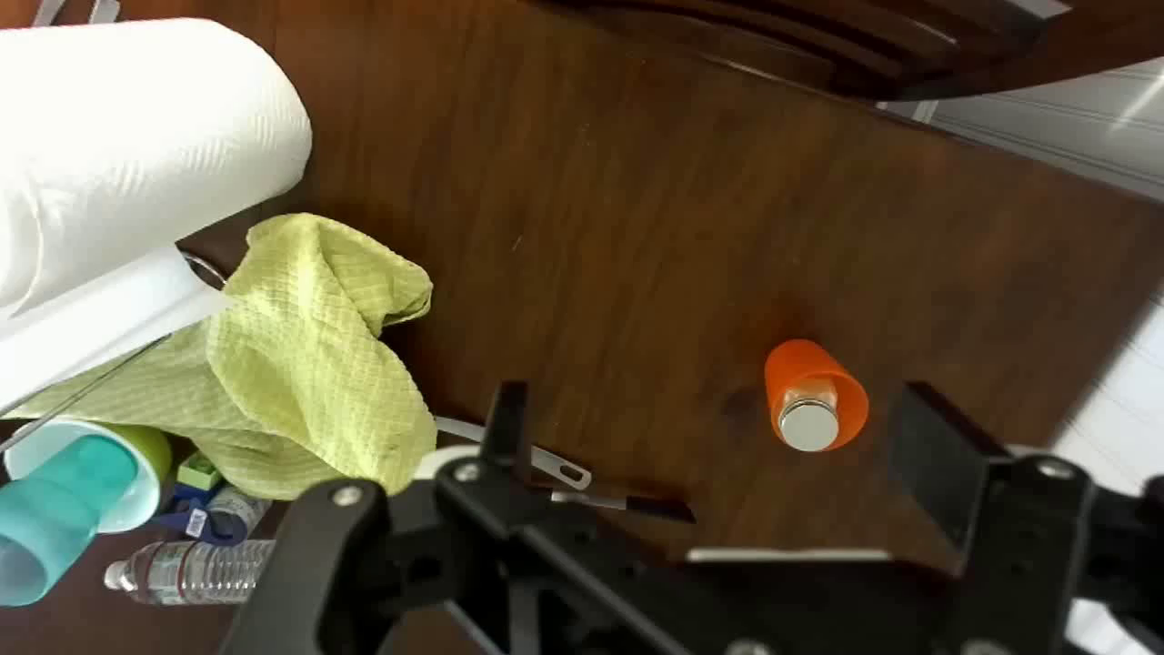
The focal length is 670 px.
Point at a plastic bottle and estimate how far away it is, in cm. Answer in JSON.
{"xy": [179, 571], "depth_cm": 69.2}
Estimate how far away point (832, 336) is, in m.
0.617
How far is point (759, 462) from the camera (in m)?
0.682
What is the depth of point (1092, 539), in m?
0.113
